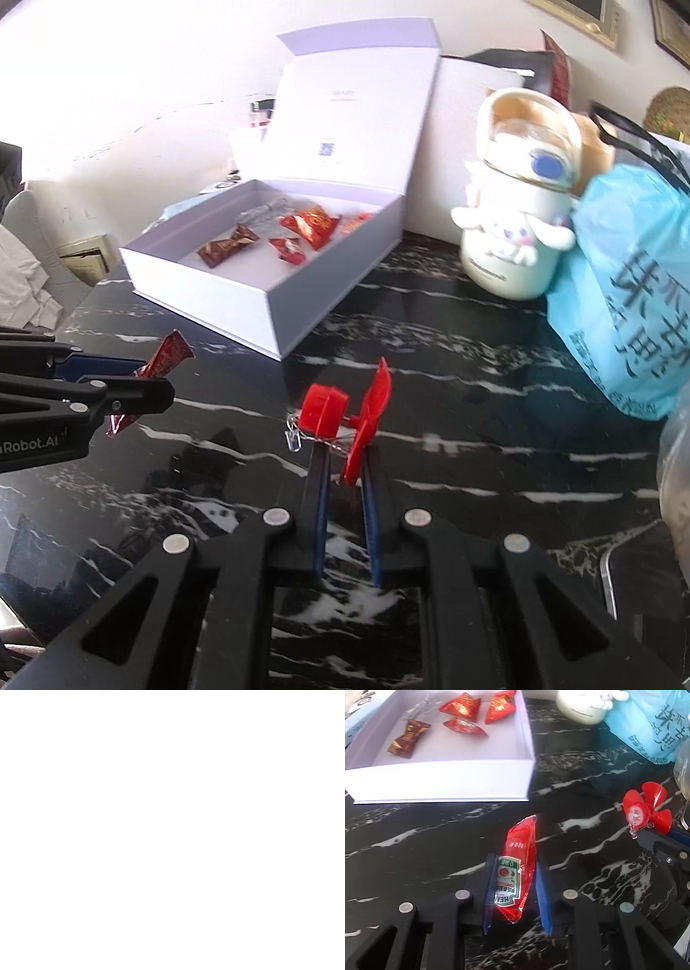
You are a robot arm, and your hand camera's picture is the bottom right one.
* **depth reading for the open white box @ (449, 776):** 16.1 cm.
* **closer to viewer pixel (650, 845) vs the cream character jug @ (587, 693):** Pixel (650, 845).
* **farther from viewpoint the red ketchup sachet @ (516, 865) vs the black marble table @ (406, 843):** The black marble table.
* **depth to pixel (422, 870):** 16.0 cm.
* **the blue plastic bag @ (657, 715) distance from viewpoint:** 18.1 cm.
